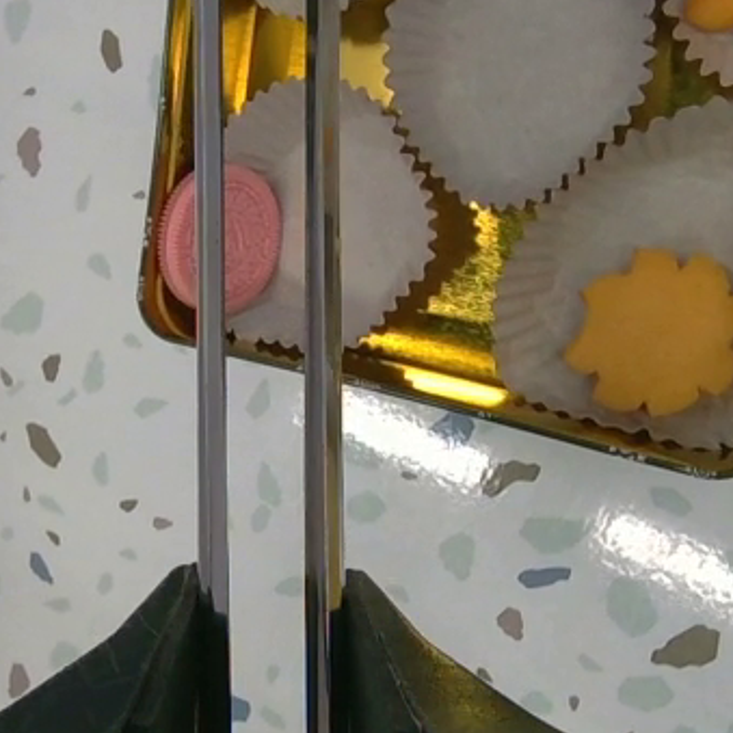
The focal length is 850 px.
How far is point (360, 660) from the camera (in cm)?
10.7
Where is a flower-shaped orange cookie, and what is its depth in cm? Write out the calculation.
Location: (664, 321)
Endpoints: (640, 407), (676, 258)
Span in the image = √((676 - 640)² + (407 - 258)²) = 153 px
Physical span ≈ 3.8 cm
Distance from the camera = focal length · physical span / span in the image = 850 · 3.8 / 153 = 21.1 cm
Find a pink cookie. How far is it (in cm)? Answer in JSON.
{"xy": [251, 204], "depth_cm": 25.9}
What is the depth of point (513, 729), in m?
0.081
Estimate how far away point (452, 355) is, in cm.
25.7
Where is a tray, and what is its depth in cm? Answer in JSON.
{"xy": [429, 355], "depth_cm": 26.0}
